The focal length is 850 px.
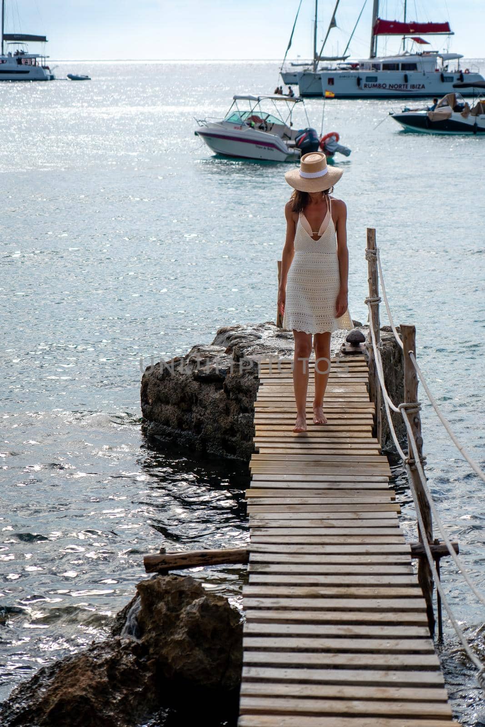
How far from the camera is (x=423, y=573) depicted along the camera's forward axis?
5.94 meters

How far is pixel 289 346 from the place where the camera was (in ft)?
31.2

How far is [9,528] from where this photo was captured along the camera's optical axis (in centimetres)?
810

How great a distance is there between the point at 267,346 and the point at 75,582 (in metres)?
3.55

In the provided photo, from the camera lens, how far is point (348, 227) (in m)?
26.7

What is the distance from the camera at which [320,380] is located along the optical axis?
689 centimetres

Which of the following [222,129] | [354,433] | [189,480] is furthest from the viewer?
[222,129]

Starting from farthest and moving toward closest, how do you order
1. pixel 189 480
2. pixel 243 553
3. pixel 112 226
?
pixel 112 226
pixel 189 480
pixel 243 553

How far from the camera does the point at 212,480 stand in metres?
9.07

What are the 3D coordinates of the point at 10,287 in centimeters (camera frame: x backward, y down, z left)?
(-1908, -170, 522)

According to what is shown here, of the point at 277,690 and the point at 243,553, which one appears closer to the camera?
the point at 277,690

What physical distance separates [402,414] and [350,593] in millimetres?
1241

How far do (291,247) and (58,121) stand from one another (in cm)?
7493

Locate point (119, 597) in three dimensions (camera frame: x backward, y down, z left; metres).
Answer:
(-6.84, 1.88, 0.99)

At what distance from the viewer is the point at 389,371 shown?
31.5ft

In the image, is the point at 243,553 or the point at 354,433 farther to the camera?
the point at 354,433

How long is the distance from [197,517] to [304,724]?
4.34 meters

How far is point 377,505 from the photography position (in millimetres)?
5836

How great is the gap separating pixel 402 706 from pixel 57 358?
10.6m

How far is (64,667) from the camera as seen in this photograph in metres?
5.36

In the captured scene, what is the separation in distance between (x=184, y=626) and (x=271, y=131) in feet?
126

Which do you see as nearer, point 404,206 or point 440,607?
point 440,607

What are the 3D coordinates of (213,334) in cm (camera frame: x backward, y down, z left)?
(-1530, -53, 52)
